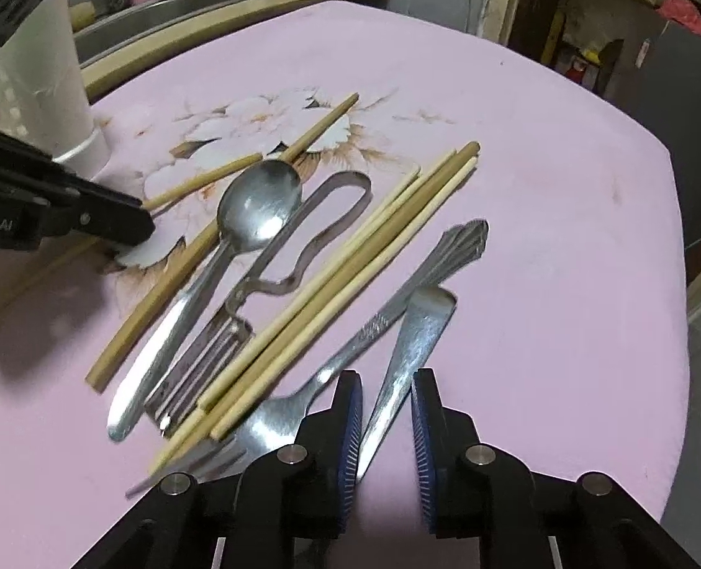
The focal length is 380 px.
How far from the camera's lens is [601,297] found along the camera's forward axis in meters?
0.151

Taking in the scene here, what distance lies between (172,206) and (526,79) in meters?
0.317

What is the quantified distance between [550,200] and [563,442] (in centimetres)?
13.6

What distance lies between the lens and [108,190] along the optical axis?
0.157 metres

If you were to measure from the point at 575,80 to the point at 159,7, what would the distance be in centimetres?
154.7

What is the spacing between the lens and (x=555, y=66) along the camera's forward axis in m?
1.358

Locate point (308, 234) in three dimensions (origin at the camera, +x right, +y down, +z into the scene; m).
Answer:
(-0.019, -0.023, 0.172)

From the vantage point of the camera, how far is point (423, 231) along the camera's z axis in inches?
6.85

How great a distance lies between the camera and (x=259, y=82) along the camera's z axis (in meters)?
0.266

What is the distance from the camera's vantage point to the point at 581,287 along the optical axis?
15.5 cm

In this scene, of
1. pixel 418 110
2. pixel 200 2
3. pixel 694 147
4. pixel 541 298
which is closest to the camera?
pixel 541 298

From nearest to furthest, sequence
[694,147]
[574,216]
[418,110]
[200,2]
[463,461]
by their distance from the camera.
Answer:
[463,461] → [574,216] → [418,110] → [200,2] → [694,147]

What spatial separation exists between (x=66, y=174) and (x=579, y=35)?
2024 mm

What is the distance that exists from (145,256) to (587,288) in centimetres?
20.7

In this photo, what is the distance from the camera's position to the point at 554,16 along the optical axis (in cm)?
113.1

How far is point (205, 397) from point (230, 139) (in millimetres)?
159

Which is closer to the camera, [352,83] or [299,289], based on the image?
[299,289]

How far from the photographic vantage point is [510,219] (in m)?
0.180

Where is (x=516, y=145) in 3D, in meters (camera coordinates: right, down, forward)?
(0.108, -0.093, 0.224)

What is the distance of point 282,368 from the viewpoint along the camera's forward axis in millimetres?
132

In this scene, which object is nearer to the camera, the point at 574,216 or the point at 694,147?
the point at 574,216

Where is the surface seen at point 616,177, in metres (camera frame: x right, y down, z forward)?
(0.185, -0.076, 0.213)

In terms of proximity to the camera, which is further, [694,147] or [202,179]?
[694,147]
